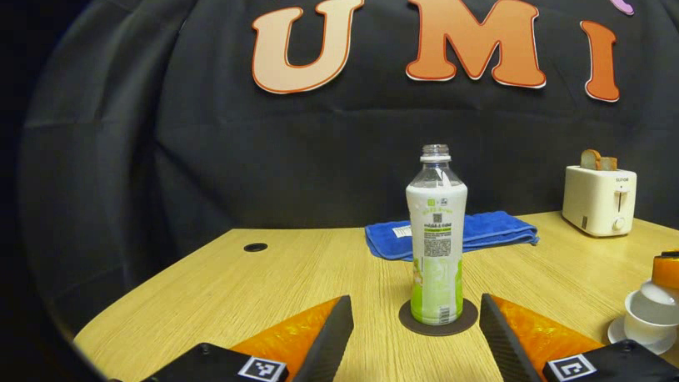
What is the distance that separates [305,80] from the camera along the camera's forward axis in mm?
585

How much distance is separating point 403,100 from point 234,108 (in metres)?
0.427

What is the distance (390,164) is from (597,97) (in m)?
0.636

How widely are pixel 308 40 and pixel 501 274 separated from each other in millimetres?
702

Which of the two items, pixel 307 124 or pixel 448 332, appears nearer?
pixel 448 332

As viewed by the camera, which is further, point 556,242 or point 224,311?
point 556,242

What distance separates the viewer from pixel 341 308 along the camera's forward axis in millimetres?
142

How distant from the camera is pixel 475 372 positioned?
163mm

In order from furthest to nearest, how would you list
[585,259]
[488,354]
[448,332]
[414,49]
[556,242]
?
[414,49] > [556,242] > [585,259] > [448,332] > [488,354]

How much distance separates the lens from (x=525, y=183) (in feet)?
1.849

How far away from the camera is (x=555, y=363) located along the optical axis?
0.051 metres

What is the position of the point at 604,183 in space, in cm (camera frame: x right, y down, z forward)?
(51.8, -1.8, 33.3)

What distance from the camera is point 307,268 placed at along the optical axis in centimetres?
46.4

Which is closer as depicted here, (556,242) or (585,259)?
(585,259)

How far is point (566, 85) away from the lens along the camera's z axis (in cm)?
46.2

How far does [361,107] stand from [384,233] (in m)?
0.320

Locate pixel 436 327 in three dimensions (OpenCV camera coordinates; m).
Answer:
(0.096, 0.174, 0.246)

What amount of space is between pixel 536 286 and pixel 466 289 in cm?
10.6

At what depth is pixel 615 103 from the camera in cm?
39.9

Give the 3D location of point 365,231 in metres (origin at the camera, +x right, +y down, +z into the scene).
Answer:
(0.057, 0.104, 0.599)

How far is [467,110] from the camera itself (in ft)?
1.742

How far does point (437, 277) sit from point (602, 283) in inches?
10.73

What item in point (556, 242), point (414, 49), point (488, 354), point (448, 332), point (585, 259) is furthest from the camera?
point (414, 49)
